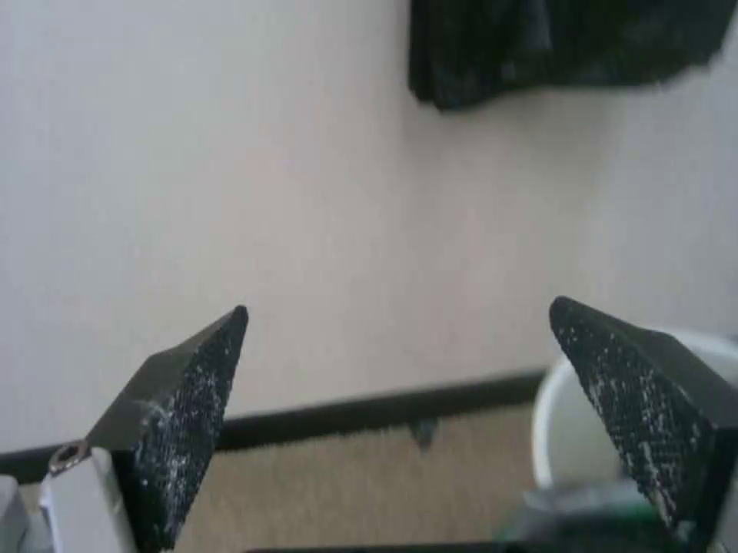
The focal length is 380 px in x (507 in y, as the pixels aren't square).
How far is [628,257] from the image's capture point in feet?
1.83

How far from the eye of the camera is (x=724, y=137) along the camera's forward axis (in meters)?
0.49

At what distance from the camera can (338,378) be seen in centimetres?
59.9

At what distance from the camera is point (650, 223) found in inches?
21.12

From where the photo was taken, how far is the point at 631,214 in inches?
20.88

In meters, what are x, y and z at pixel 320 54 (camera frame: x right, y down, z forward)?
(-0.055, -0.193, 0.421)

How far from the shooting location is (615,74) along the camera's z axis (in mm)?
374

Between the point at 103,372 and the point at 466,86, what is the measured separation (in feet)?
1.93

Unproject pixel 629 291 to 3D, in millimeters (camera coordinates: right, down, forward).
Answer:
(409, 13, 580)

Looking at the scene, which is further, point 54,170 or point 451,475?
point 451,475

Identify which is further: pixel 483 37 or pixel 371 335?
pixel 371 335

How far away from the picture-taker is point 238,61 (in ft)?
1.36

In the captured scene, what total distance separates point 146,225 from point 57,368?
24.1cm

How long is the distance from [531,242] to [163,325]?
0.54 m

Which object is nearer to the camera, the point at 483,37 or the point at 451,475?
the point at 483,37

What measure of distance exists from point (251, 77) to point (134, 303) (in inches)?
11.63

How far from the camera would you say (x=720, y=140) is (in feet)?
1.62

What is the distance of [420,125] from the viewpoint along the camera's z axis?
46.3 cm

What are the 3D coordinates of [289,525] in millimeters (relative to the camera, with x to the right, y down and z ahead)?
(-113, 262, 528)

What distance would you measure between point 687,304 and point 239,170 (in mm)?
702

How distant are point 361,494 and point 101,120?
0.50m
